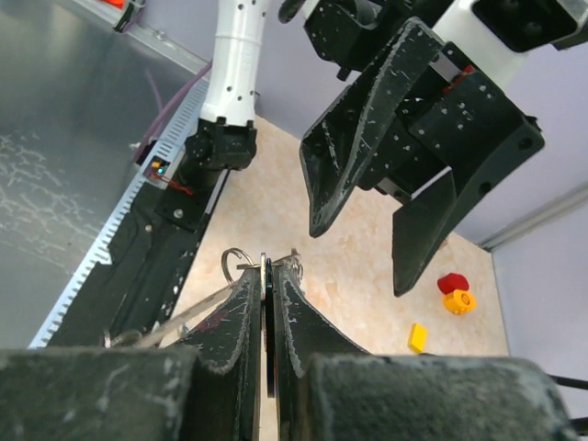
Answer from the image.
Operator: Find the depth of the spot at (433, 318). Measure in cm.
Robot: 79.6 centimetres
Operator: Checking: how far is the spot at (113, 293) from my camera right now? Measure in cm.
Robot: 49.4 centimetres
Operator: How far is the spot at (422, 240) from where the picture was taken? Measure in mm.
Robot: 230 millimetres
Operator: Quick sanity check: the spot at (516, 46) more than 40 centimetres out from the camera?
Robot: nope
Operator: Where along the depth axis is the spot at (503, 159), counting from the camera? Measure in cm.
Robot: 22.7 centimetres
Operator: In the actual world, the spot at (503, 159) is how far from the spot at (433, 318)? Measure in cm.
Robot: 63.3 centimetres
